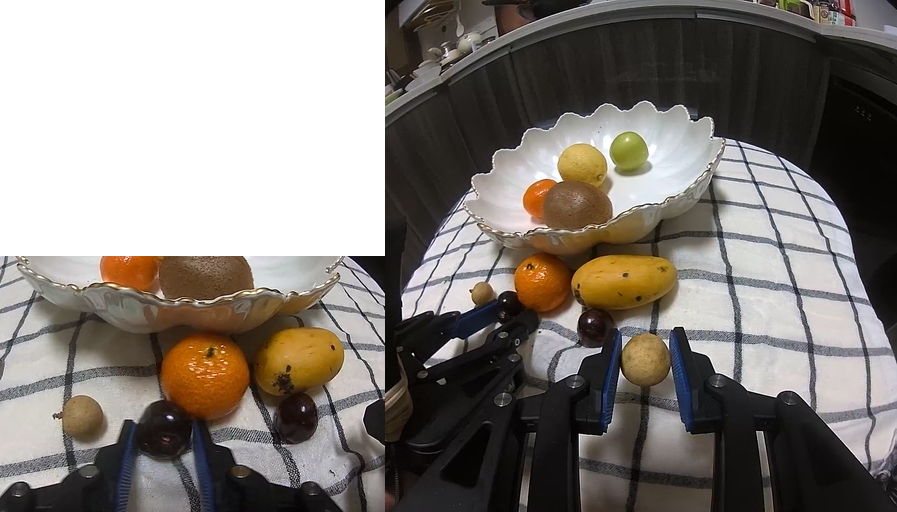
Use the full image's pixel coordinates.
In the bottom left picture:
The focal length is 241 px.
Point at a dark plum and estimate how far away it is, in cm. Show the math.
Pixel: (163, 429)
Edges: (136, 427), (190, 433)
Apparent size = sqrt((190 - 136)**2 + (433 - 427)**2) = 54 px
Actual size ~ 2.6 cm
Distance from the camera = focal length * actual size / apparent size = 241 * 2.6 / 54 = 11.6 cm
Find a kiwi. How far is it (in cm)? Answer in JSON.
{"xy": [206, 269], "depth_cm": 13.5}
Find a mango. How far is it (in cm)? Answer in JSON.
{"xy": [298, 361], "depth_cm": 11.4}
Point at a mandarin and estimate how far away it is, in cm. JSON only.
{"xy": [129, 264], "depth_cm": 16.2}
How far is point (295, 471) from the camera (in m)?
0.111
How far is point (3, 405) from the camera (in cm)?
13.5
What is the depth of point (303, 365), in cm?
11.3
